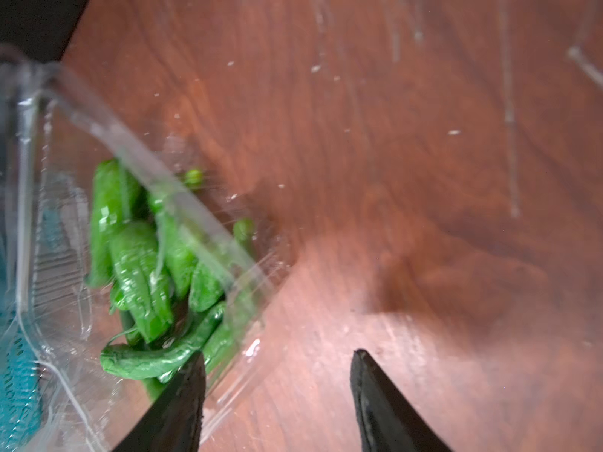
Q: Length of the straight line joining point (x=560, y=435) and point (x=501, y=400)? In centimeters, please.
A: 1.8 cm
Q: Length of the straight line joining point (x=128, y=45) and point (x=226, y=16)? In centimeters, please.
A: 7.1 cm
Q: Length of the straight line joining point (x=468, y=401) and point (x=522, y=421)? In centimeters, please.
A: 1.6 cm
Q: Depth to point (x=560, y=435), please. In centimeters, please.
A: 9.2 cm
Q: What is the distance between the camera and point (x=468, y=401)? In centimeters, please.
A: 10.2 cm
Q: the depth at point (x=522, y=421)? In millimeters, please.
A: 96 mm
